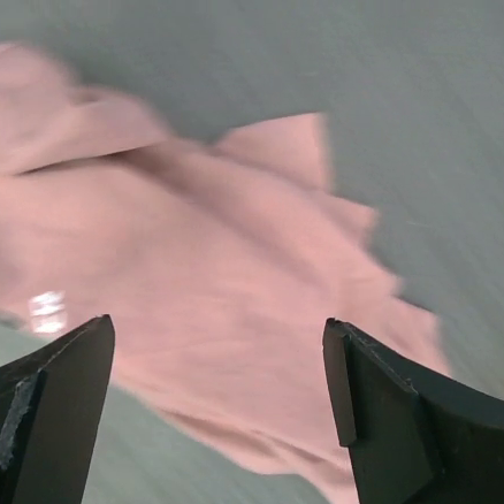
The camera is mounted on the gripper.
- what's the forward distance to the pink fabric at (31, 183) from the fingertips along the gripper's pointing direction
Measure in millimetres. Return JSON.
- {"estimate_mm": 117}
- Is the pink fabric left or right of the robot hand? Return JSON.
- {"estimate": "left"}
